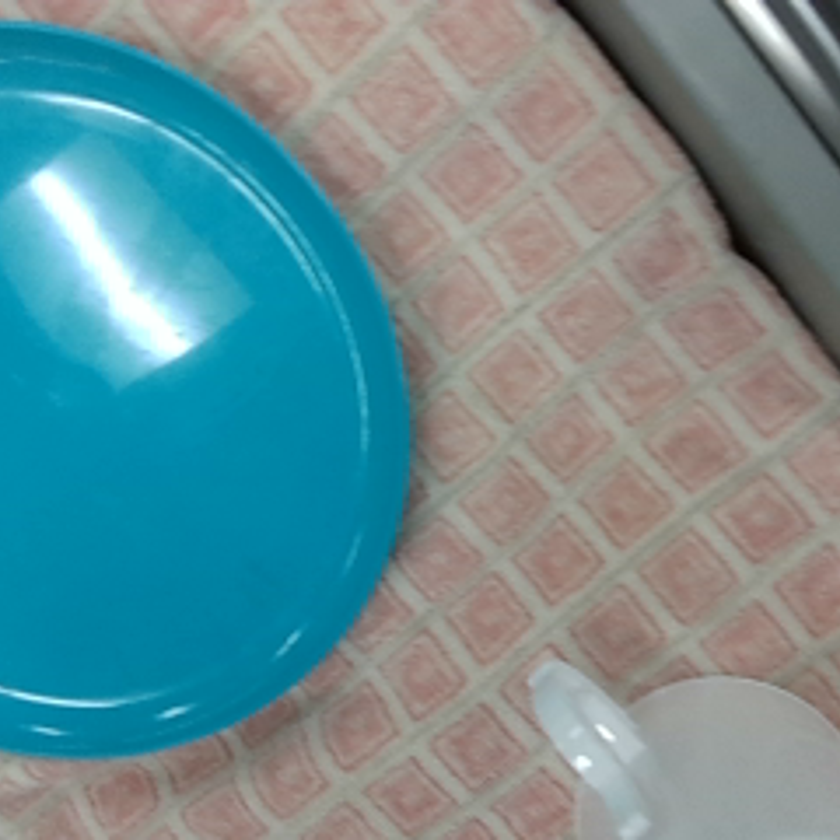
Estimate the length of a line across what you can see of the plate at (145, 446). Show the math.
Physical span ≈ 16.7 cm
Edges: (143, 57), (143, 750)
Apparent span = 750 − 57 = 693 px
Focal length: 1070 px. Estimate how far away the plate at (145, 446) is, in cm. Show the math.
Distance from the camera = focal length × physical span / apparent span = 1070 × 16.7 / 693 = 25.8 cm
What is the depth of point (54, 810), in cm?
28.6
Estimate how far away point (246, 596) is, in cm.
26.6
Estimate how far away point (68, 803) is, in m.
0.286
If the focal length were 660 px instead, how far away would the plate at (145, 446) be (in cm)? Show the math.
Distance from the camera = focal length × physical span / apparent span = 660 × 16.7 / 693 = 15.9 cm
